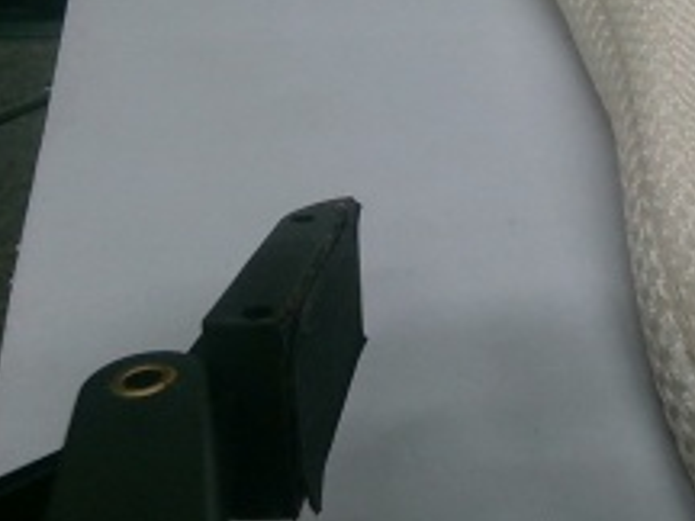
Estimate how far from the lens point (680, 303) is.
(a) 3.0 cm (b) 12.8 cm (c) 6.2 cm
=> b
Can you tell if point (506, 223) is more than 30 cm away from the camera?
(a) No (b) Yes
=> a
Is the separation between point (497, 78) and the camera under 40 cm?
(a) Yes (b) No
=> a
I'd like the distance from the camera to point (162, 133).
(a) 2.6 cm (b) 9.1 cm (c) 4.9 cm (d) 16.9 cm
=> d
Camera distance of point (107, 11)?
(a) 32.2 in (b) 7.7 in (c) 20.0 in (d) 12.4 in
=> b
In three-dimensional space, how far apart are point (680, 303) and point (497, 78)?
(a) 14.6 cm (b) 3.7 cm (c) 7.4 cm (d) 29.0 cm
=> c
